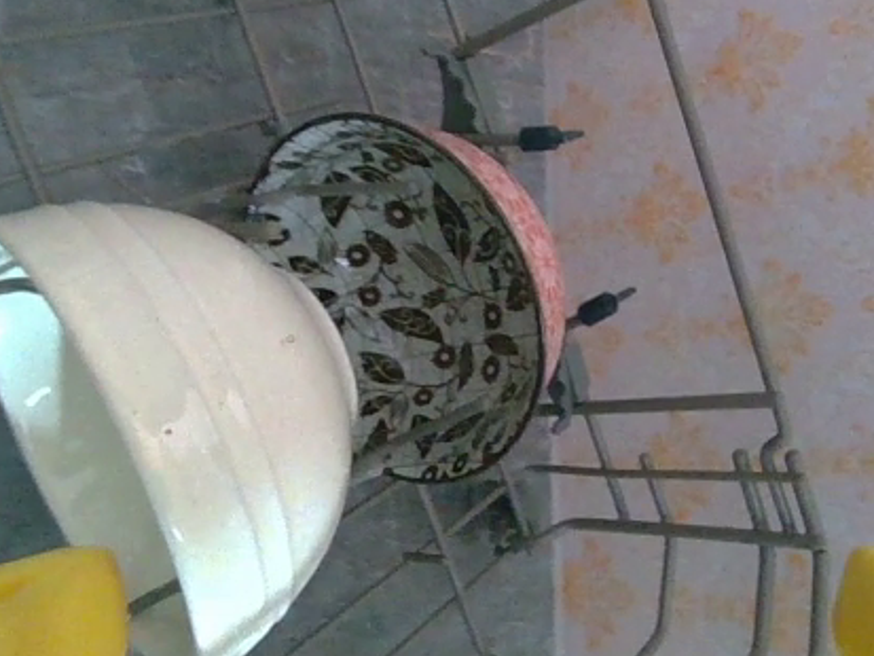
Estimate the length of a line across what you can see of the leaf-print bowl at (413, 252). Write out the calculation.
Actual size ≈ 11.0 cm
Opposite edges: (353, 116), (495, 460)
Size in the image = √((495 - 353)² + (460 - 116)²) = 372 px
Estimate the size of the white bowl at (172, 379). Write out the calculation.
Actual size ≈ 9.2 cm
Opposite edges: (85, 203), (286, 606)
Size in the image = √((286 - 85)² + (606 - 203)²) = 450 px
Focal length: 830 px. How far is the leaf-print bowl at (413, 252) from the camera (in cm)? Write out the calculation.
Depth = focal length × actual size / size in the image = 830 × 11.0 / 372 = 24.5 cm
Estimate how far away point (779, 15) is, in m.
0.438
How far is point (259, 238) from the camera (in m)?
0.275
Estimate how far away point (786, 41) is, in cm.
43.3
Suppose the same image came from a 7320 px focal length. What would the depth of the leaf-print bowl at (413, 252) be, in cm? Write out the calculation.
Depth = focal length × actual size / size in the image = 7320 × 11.0 / 372 = 216.5 cm
